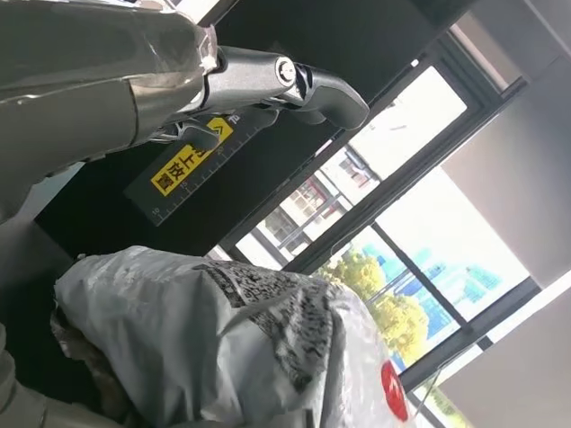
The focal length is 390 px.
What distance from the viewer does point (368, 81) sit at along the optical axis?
35.3 cm

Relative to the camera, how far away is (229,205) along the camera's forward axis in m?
0.371

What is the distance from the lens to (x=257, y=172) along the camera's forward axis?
1.209 feet

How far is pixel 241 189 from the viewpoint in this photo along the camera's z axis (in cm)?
37.0

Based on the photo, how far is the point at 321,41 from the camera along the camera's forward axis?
1.148 feet

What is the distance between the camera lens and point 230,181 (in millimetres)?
369

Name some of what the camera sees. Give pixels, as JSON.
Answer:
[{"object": "package", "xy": [227, 349]}]
